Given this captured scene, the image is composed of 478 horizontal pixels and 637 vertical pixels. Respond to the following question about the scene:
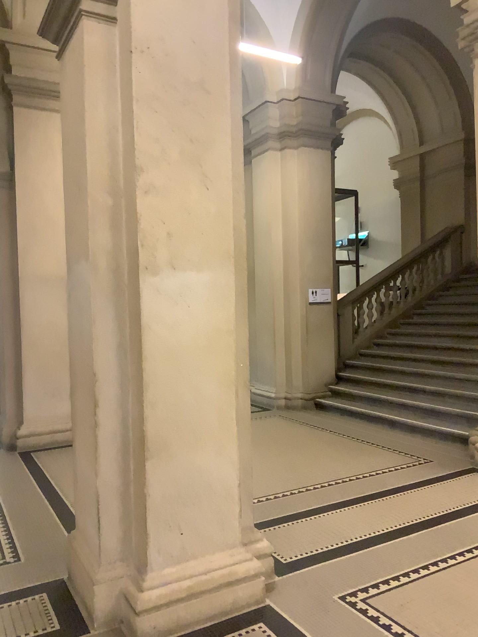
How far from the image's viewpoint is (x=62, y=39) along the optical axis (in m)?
2.81

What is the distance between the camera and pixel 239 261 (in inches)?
117

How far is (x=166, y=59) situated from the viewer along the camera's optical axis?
104 inches

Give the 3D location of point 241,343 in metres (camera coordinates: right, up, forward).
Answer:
(0.02, -0.18, 3.03)

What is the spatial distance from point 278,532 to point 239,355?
1.38 meters

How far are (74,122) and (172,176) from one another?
556 millimetres

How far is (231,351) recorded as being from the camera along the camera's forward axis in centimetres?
292

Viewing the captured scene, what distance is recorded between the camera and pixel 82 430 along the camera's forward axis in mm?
2730

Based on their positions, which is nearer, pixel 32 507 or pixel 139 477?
pixel 139 477

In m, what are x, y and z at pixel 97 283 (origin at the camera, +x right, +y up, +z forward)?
(-0.71, 0.14, 2.68)

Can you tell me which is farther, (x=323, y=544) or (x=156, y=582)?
(x=323, y=544)

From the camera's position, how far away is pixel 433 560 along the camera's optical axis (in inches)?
124

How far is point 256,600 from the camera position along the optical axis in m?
2.77

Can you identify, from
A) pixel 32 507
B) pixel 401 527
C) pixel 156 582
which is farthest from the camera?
pixel 32 507

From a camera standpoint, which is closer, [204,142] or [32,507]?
[204,142]

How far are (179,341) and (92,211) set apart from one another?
0.79m

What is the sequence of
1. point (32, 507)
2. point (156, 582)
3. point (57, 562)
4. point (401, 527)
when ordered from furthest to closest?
point (32, 507) > point (401, 527) > point (57, 562) > point (156, 582)

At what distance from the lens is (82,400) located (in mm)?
2719

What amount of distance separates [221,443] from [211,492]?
0.84 feet

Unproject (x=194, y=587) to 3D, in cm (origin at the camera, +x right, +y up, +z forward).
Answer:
(-22, -137, 263)

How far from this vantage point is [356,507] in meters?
3.98

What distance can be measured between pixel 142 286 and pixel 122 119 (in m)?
0.82

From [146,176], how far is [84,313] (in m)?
0.76
